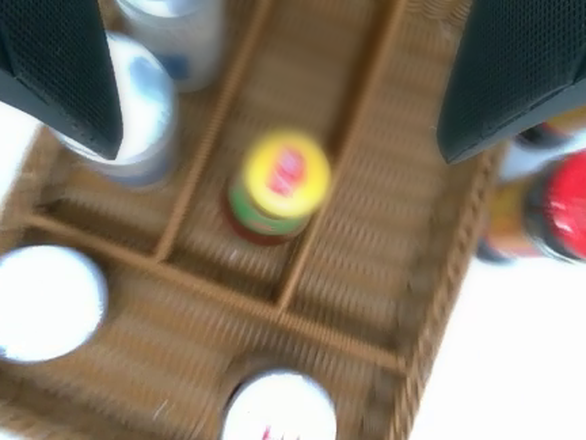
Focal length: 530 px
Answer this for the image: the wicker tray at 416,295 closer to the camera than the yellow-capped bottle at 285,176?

no

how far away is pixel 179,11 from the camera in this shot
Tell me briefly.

Close to 0.251 m.

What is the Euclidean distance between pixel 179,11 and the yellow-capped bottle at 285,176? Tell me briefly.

About 0.107 m apart.

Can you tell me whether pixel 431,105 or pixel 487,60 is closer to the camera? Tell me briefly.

Pixel 487,60 is nearer the lens.

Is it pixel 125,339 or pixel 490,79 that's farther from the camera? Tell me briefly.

Probably pixel 125,339.

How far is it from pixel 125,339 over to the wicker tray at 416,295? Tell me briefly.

It comes to 0.210 m.

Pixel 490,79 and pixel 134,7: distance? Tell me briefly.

0.191 m

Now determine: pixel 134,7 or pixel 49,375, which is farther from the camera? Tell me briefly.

That would be pixel 49,375.

